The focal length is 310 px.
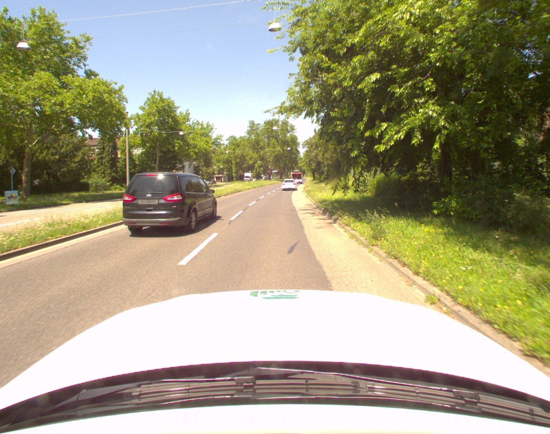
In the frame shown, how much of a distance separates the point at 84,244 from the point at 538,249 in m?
9.27

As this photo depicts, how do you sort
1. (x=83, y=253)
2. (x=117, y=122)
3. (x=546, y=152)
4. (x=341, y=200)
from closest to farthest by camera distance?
(x=83, y=253) → (x=546, y=152) → (x=341, y=200) → (x=117, y=122)

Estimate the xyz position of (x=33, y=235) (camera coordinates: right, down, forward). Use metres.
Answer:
(-5.58, 0.40, 7.16)

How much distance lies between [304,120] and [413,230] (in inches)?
300

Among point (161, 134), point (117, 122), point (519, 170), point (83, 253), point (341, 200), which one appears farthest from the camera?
point (161, 134)

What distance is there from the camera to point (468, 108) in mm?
6964

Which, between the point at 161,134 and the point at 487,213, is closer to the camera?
the point at 487,213

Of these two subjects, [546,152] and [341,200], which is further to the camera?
[341,200]

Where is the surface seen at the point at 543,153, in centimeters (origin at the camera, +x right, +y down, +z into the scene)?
(851, -200, 975)

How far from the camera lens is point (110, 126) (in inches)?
1003

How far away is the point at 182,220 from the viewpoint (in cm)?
792

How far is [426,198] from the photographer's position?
33.2 feet

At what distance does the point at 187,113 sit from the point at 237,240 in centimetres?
5002

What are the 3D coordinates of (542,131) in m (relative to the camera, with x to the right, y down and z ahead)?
(8.58, -2.74, 9.78)

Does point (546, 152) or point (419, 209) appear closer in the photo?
point (546, 152)

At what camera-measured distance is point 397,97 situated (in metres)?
7.49

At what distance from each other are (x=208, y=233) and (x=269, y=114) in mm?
5882

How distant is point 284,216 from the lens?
1247 centimetres

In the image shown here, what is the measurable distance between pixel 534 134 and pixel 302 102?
7.76 meters

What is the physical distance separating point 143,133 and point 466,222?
4199 centimetres

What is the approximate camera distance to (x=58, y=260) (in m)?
6.03

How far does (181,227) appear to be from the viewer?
7846mm

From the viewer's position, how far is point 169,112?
41.8m
